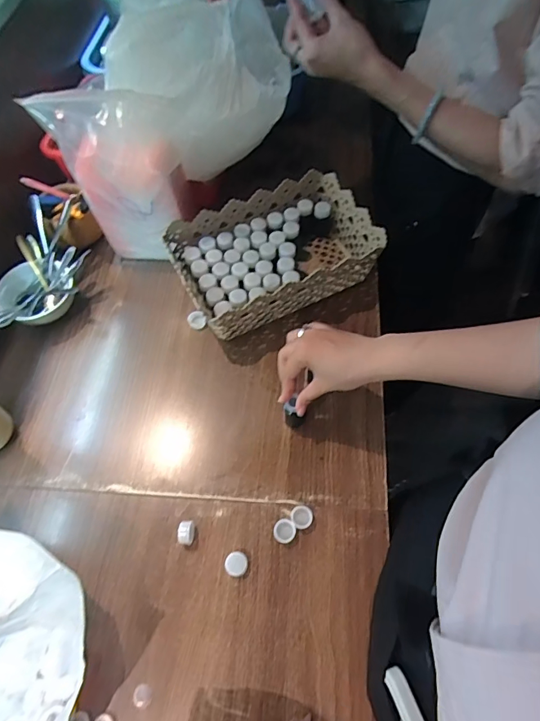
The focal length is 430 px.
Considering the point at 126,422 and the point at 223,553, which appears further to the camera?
the point at 126,422

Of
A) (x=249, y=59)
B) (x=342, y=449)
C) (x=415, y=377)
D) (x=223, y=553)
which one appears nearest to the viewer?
(x=415, y=377)

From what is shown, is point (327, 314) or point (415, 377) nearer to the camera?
point (415, 377)

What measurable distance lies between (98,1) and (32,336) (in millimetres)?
744

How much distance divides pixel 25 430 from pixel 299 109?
0.71 meters

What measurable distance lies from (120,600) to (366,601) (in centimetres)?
28.2

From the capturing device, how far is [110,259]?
75.2cm

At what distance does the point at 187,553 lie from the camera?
0.52 meters

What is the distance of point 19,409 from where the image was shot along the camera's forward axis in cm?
62.7

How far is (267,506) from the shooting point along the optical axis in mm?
539

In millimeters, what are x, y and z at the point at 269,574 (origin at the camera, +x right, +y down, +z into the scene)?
(0, 250, 502)

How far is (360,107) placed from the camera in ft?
2.50

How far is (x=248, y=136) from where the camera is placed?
0.67m

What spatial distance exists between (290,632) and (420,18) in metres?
1.69

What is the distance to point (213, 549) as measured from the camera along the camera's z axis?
51.7 centimetres

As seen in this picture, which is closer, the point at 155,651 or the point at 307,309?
the point at 155,651

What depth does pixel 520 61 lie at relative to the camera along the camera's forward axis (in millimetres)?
516

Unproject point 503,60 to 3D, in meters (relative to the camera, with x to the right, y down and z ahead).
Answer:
(0.285, -0.366, 0.527)

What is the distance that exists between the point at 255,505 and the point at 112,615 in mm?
198

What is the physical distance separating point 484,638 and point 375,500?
1.154ft

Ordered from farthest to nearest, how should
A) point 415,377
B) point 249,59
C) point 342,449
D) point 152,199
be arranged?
point 249,59 > point 152,199 > point 342,449 > point 415,377

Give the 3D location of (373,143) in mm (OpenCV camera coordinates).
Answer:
(204, -428, 857)

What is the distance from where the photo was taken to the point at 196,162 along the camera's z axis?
2.189 ft
